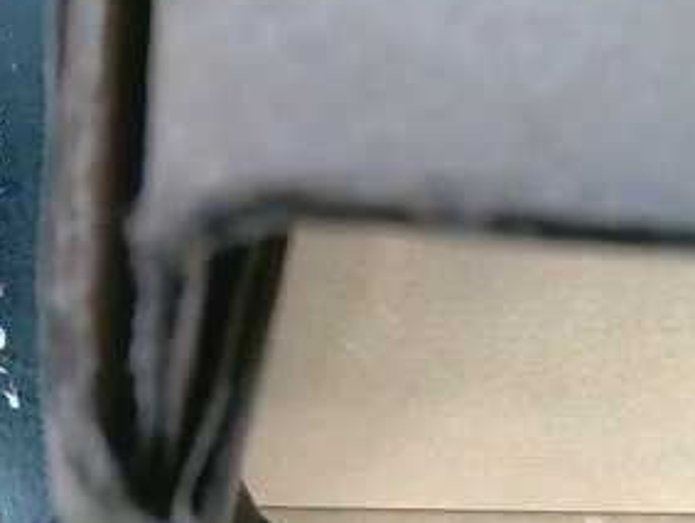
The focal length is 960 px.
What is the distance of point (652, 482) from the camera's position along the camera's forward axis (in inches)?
8.25

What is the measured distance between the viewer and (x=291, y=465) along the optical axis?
19.9cm

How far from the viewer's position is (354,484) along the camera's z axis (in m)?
0.204

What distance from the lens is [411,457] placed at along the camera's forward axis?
0.200 metres

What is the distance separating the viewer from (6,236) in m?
0.206
